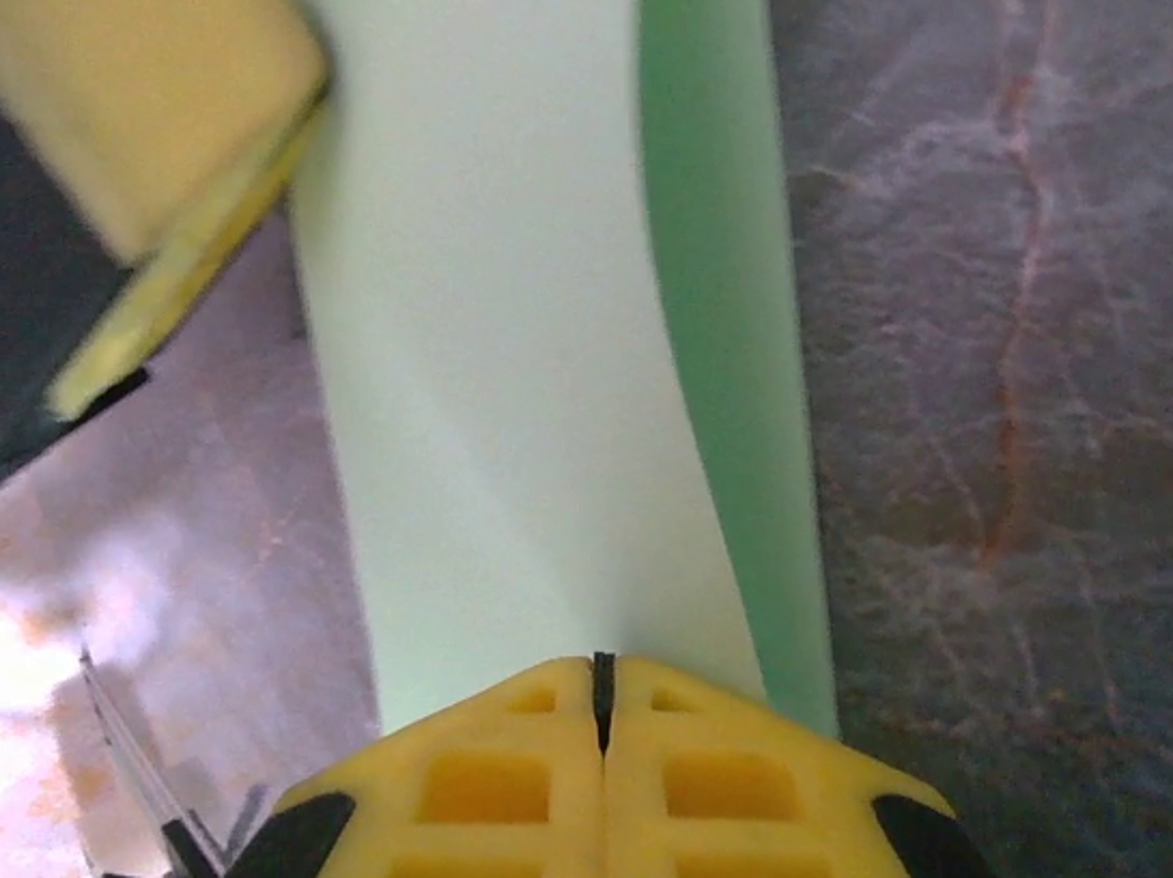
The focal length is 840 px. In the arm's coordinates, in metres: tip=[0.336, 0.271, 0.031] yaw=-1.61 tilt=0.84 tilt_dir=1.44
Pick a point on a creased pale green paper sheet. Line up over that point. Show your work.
Creased pale green paper sheet: pixel (532, 515)
Going straight down, the gripper lands at: (668, 665)
Gap right in the picture ≈ -0.021 m
Gap up in the picture ≈ 0.012 m
Picture right, in the arm's axes = (cos(yaw), sin(yaw)) = (cos(-1.61), sin(-1.61)) = (-0.039, -0.999)
Picture up, in the arm's axes = (-sin(yaw), cos(yaw)) = (0.999, -0.039)
Move = gap right × picture right + gap up × picture up = -0.021 × (-0.039, -0.999) + 0.012 × (0.999, -0.039) = (0.013, 0.021) m
Target = tip + move = (0.336, 0.271) + (0.013, 0.021) = (0.349, 0.292) m
Length of the move = √(0.013² + 0.021²) = 0.025 m
Lined up before the move (within 0.02 m)? 0.025 ≥ 0.02, so no
